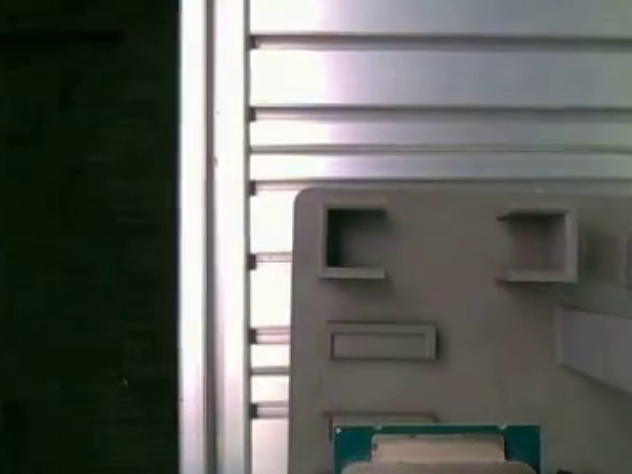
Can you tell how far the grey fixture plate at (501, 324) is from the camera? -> 0.36 m
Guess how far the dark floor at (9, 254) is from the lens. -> 1.25 m
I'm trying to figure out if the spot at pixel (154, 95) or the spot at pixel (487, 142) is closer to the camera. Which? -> the spot at pixel (487, 142)
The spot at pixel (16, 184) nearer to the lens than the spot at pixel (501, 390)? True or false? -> false
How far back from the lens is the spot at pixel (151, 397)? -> 1.22 m
